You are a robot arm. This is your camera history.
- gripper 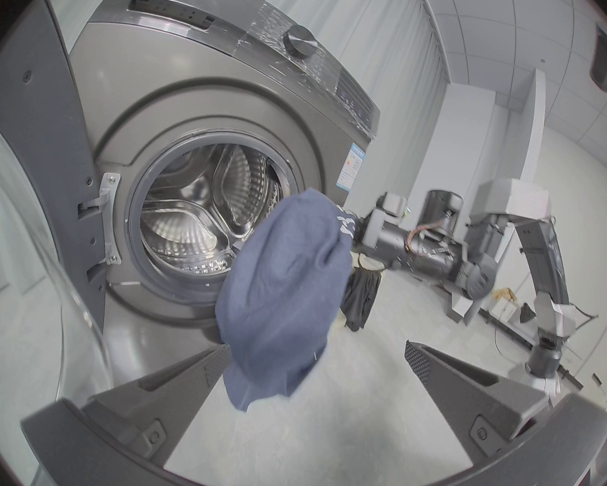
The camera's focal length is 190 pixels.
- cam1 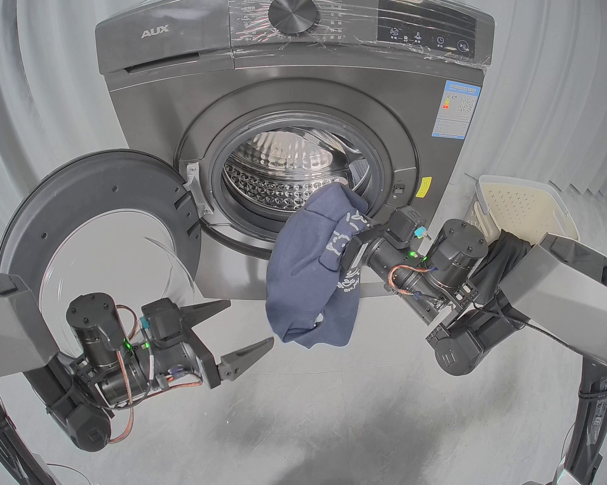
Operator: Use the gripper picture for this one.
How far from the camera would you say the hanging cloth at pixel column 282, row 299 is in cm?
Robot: 17.3 centimeters.
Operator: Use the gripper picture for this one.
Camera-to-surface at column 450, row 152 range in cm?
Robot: 191.0 centimeters.
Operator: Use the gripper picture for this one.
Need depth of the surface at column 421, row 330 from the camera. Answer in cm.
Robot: 108.1 centimeters.
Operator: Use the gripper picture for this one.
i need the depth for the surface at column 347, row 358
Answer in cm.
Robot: 70.2 centimeters.
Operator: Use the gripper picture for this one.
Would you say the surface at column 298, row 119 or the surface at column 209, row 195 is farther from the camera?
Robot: The surface at column 209, row 195.
